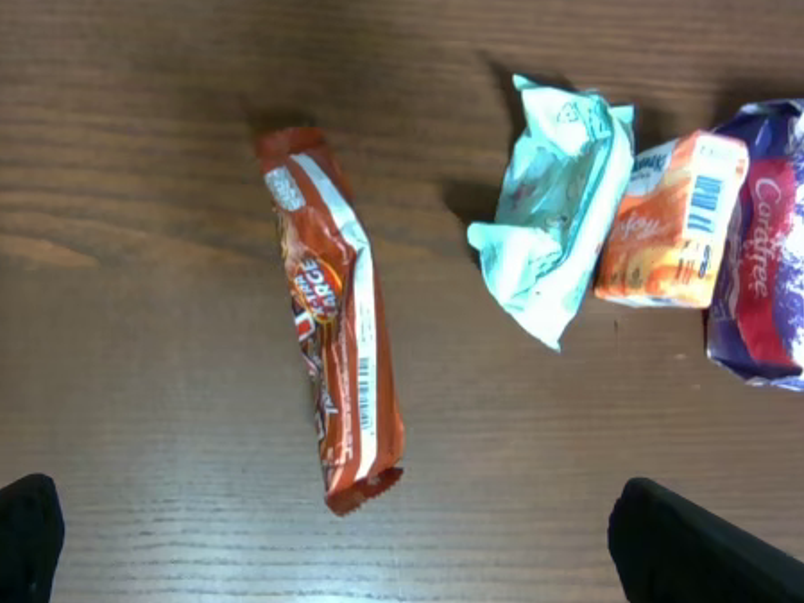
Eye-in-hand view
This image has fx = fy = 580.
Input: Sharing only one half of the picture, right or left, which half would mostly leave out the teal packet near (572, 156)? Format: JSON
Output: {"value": "left"}
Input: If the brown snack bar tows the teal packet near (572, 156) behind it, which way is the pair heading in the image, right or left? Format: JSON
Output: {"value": "left"}
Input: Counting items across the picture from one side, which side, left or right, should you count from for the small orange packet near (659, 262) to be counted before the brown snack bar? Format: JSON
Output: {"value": "right"}
